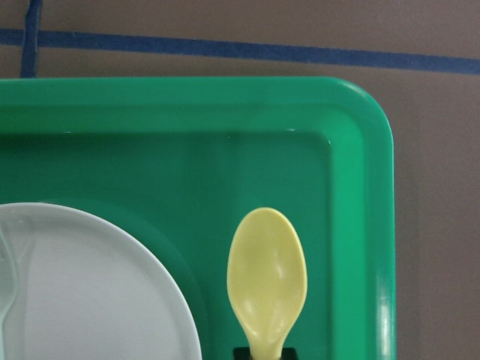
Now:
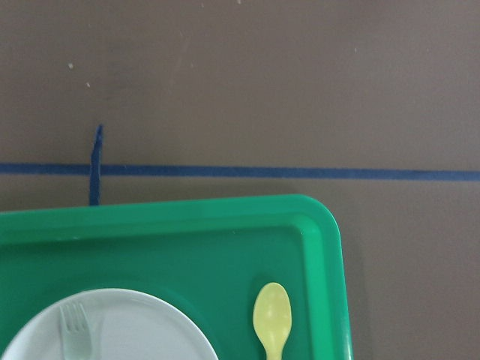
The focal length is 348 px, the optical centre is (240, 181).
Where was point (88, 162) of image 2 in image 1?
[21, 27]
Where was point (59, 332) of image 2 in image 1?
out of view
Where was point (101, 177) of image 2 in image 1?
[39, 48]
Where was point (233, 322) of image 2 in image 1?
[222, 266]
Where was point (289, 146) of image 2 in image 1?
[322, 14]
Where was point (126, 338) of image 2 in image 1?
[66, 278]
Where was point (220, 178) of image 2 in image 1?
[214, 59]
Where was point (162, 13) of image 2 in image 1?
out of view
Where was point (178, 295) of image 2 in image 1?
[144, 224]
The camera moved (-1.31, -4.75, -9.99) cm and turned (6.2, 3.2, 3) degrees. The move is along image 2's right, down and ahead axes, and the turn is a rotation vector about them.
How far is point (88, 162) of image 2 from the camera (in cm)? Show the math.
Same point in image 1: (21, 27)
Lens distortion: small
Corrected for the turn = (21, 27) rotated by (-6.2, -3.2, -3) degrees = (-5, 77)
Shift in x = -5 − 88 = -93 px
Pixels from centre = -5 − 240 = -245 px
Depth = (focal length × move right − pixels from centre × move ahead) ÷ shift = (348 × (-1.31) − (-245) × (-9.99)) ÷ (-93) = (-455.88 − 2447.55) ÷ (-93) = -2903.43 ÷ (-93) = 31.2 cm
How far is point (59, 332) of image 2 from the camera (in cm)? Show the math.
Same point in image 1: out of view, so can't triangulate
Depth ≈ 28.2 cm
